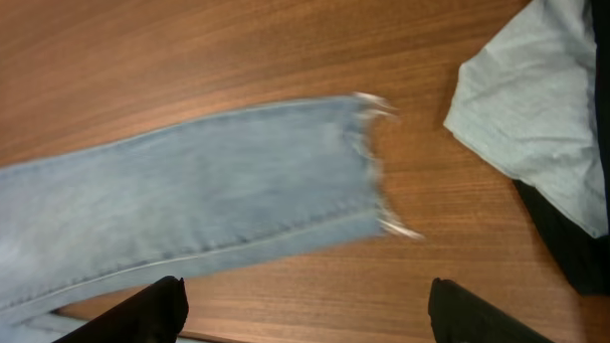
Q: I'm wondering how far the pale grey garment located at x=537, y=105 is from the spot at pixel x=495, y=331.
A. 5 inches
B. 20 inches
C. 13 inches
D. 8 inches
A: D
Q: Estimate how far from the lens the pale grey garment located at x=537, y=105 is.
A. 33 inches
B. 63 inches
C. 9 inches
D. 17 inches
A: C
Q: More than 7.4 inches between the camera and the spot at pixel x=41, y=141?
A. No
B. Yes
A: B
Q: Tell me the distance between the camera and the spot at pixel x=94, y=69.
A. 5 inches
B. 10 inches
C. 7 inches
D. 16 inches
A: D
Q: Estimate how far from the lens the spot at pixel x=457, y=311 is.
A. 3 inches
B. 2 inches
A: A
Q: How far does the spot at pixel x=457, y=311 sit from the spot at pixel x=41, y=141?
A. 21 inches
B. 9 inches
C. 14 inches
A: A
